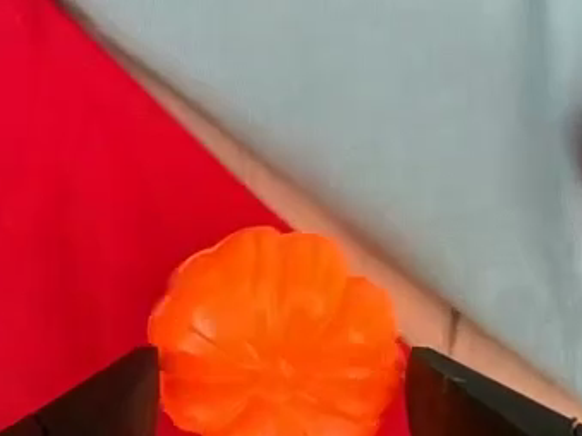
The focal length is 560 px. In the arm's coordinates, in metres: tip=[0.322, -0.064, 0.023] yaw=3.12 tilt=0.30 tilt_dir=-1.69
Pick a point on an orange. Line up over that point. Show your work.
Orange: pixel (275, 352)
Spot straight below the gripper: (276, 370)
Offset right in the picture ≈ -0.001 m
Offset up in the picture ≈ 0.005 m
Picture right, in the arm's axes = (cos(yaw), sin(yaw)) = (cos(3.12), sin(3.12)) = (-1.000, 0.022)
Picture up, in the arm's axes = (-sin(yaw), cos(yaw)) = (-0.022, -1.000)
Move = offset right · picture right + offset up · picture up = -0.001 · (-1.000, 0.022) + 0.005 · (-0.022, -1.000) = (0.001, -0.005) m
Target = tip + move = (0.322, -0.064) + (0.001, -0.005) = (0.323, -0.069) m
Length of the move = √(0.001² + (-0.005)²) = 0.005 m
Lined up already (within 0.02 m)? 0.005 < 0.02, so yes
